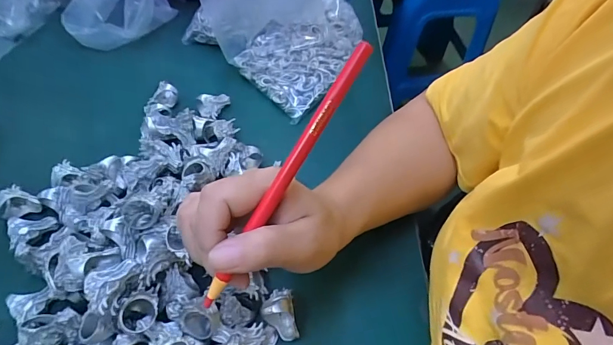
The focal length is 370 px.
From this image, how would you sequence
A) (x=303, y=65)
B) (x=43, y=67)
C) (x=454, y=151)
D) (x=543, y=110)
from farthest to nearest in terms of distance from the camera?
(x=43, y=67) > (x=303, y=65) > (x=454, y=151) > (x=543, y=110)

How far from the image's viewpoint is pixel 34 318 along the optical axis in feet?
0.952

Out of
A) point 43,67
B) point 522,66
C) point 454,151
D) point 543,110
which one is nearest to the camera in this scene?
point 543,110

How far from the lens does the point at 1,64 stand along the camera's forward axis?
1.554 ft

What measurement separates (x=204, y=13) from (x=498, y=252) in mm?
419

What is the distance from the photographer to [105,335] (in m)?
0.274

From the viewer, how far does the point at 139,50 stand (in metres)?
0.472

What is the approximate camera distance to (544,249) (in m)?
0.194

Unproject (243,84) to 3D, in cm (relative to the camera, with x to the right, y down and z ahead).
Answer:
(-7.5, -10.5, 44.0)

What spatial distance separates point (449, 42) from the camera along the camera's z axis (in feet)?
4.204

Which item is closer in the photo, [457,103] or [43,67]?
[457,103]

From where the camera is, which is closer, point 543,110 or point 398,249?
point 543,110

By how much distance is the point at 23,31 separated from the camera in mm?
493

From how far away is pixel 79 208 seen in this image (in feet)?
1.058

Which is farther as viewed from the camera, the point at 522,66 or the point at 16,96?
the point at 16,96

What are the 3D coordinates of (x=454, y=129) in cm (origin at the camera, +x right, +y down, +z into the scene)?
(12.2, -3.6, 30.5)

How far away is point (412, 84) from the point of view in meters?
1.146

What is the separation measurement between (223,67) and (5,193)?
0.838ft

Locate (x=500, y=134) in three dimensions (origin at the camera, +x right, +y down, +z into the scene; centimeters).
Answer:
(13.3, -2.6, 25.3)

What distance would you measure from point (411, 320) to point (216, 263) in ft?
0.644

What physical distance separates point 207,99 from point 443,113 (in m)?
0.247

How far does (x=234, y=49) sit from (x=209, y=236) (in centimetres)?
31.9

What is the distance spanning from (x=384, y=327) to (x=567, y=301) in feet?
0.513
